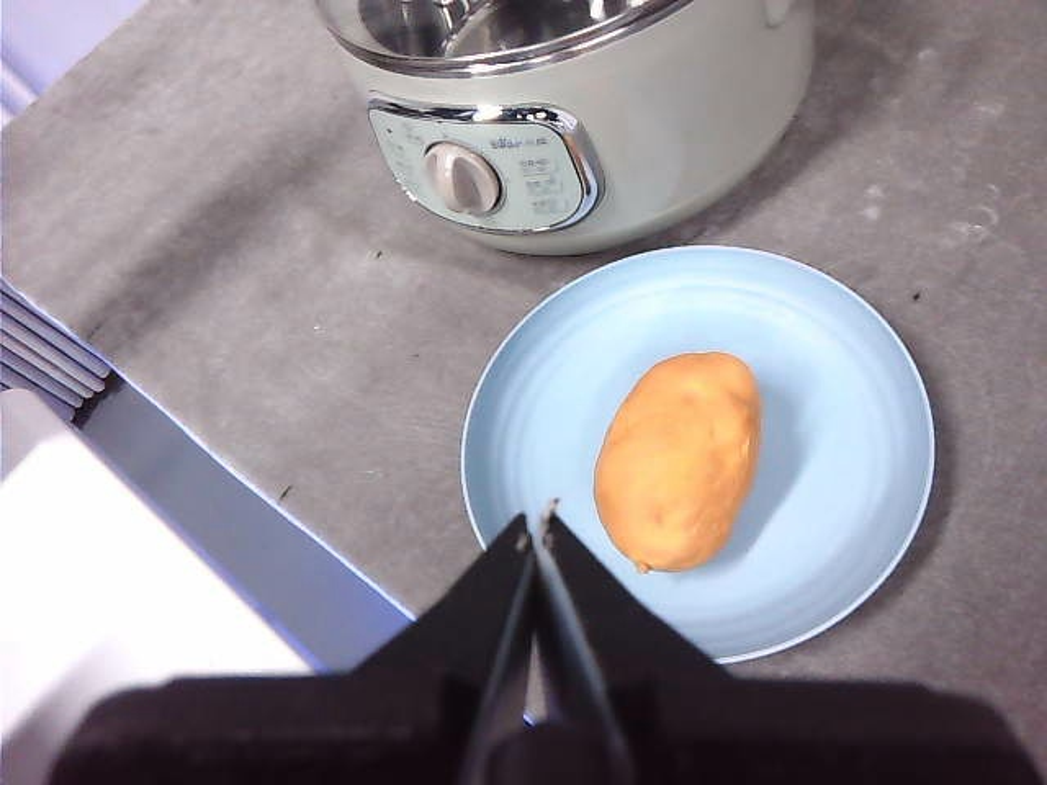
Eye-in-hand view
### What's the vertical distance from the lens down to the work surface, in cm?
31.7 cm.

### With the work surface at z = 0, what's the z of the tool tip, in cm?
19.3 cm.

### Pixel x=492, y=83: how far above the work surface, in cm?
12.6 cm.

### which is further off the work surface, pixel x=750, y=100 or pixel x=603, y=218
Pixel x=750, y=100.

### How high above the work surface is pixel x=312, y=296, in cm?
0.0 cm.

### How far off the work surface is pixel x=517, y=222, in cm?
5.4 cm.

